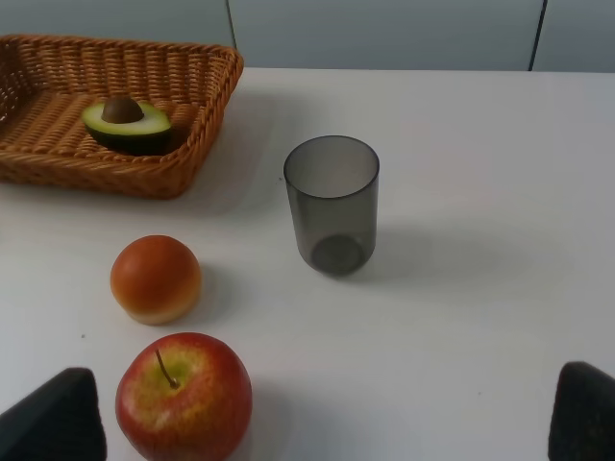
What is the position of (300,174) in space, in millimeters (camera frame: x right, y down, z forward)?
(-4, -46, 442)

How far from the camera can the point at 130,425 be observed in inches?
13.14

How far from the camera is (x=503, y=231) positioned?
1.599 feet

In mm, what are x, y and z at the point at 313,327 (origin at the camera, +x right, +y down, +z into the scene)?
(6, 71, 438)

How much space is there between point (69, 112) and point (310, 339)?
0.386 m

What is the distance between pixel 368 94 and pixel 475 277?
0.862ft

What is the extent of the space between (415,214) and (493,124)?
150 mm

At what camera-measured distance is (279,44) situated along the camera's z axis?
2.848ft

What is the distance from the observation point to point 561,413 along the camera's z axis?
4.52 inches

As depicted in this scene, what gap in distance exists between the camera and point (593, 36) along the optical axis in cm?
76.9

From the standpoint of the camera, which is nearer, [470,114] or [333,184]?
[333,184]

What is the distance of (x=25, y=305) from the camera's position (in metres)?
0.474

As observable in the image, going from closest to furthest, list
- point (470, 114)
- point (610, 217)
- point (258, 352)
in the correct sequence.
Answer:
point (258, 352)
point (610, 217)
point (470, 114)

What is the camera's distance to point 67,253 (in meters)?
0.510

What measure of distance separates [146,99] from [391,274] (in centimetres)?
34.5

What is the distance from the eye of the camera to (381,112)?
610mm

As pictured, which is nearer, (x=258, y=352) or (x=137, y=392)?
(x=137, y=392)
